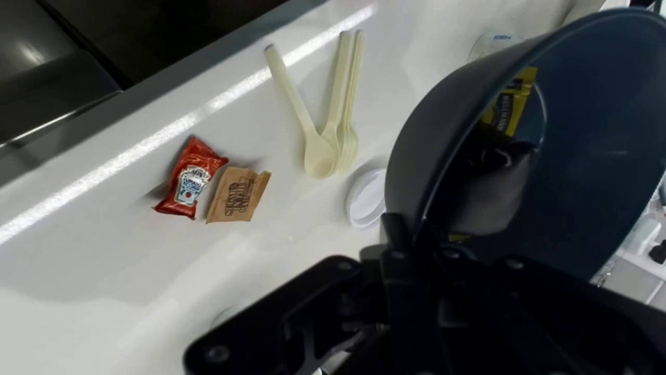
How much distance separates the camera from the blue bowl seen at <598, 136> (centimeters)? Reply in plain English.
The blue bowl seen at <598, 136> lies at roughly 20.7 cm from the camera.
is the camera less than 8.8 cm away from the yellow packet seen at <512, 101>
No
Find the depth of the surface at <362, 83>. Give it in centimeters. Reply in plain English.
From where the picture was taken, the surface at <362, 83> is about 40.4 cm away.
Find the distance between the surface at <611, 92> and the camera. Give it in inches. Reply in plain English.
The estimated depth of the surface at <611, 92> from the camera is 7.4 in.
